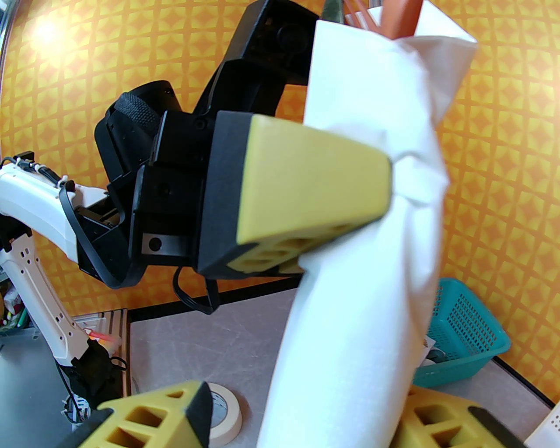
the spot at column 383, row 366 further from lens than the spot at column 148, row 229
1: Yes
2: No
2
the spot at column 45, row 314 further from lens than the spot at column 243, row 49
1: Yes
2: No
1
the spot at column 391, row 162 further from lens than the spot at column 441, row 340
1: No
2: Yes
1
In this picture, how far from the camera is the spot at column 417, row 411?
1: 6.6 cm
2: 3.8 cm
1
